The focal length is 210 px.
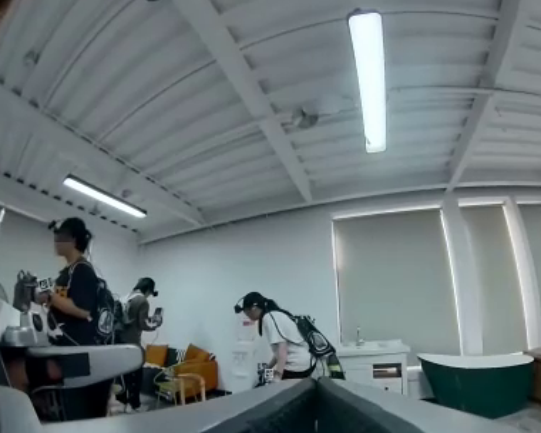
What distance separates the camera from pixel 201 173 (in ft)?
10.377

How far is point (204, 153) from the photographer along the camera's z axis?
9.212ft

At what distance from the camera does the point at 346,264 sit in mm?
2997

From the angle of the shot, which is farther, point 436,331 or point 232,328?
point 232,328

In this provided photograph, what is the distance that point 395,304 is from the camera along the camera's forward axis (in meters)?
2.454

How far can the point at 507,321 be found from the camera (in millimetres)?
1603

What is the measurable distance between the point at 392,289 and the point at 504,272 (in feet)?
5.792

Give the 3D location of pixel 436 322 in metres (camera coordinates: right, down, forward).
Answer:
(2.201, 1.336, 2.098)

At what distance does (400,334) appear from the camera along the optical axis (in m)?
2.242

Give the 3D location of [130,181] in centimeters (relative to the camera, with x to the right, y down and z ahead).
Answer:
(-199.0, -56.1, 300.2)

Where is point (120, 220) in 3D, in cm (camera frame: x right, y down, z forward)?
(-324.4, -6.0, 445.1)

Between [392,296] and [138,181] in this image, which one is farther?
[138,181]

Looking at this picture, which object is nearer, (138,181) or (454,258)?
(454,258)

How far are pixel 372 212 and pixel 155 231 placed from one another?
174.22 inches

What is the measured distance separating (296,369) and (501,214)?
3.725 metres

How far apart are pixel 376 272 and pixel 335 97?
2.291 metres

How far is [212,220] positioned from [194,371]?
255.1 centimetres

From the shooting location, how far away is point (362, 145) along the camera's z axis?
2.513 meters

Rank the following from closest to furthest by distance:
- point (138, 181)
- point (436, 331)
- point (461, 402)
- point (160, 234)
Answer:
point (461, 402) → point (436, 331) → point (138, 181) → point (160, 234)

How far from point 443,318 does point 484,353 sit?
81.3cm

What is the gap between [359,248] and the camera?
301.3 cm

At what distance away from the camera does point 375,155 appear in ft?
8.617

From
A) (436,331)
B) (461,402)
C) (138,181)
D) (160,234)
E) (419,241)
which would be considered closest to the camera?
(461,402)
